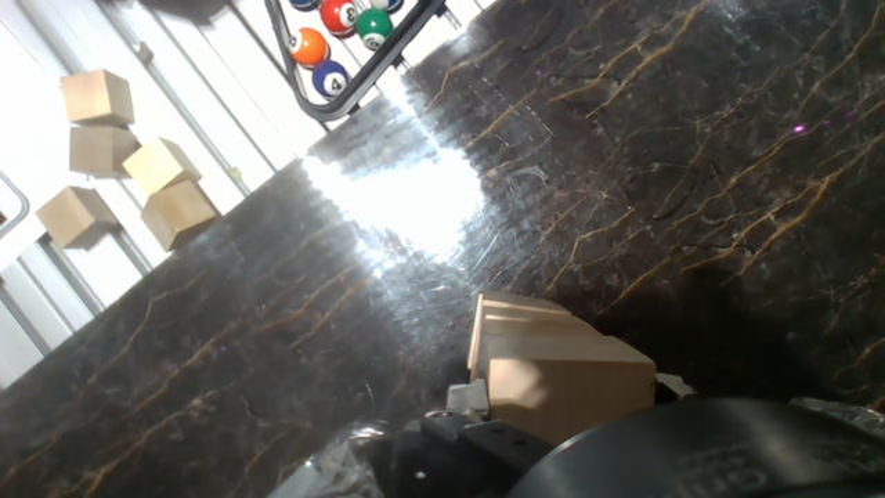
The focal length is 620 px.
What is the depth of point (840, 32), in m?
0.428
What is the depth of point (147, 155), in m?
0.411
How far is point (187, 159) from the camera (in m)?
0.433
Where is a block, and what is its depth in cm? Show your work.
Location: (97, 89)
Edge pixels: (97, 71), (97, 123)
Size in the image = 123 − 71 = 52 px
Real size ≈ 3.4 cm
Distance = focal length × real size ÷ size in the image = 620 × 3.4 ÷ 52 = 40.5 cm
